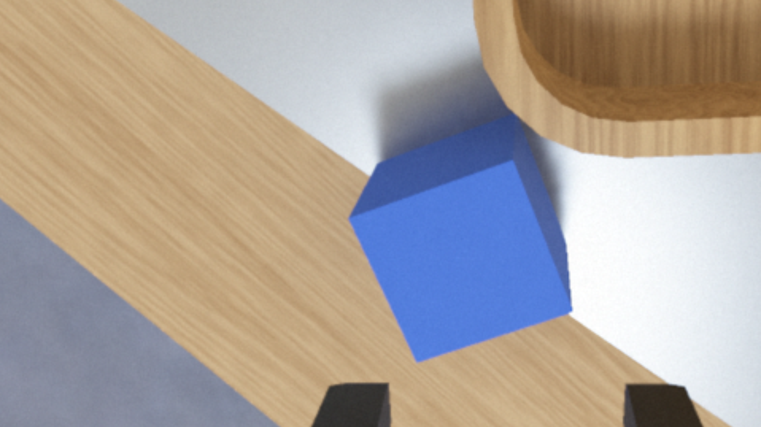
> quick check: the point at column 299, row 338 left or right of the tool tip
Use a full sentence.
Measured against the claw, the point at column 299, row 338 lies left.
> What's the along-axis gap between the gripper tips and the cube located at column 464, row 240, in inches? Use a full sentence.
In the pointing direction, the distance still to close between the jaws and the cube located at column 464, row 240 is 3.6 inches.
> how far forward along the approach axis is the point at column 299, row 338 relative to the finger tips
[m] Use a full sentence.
The along-axis distance from the fingertips to the point at column 299, row 338 works out to 0.130 metres.
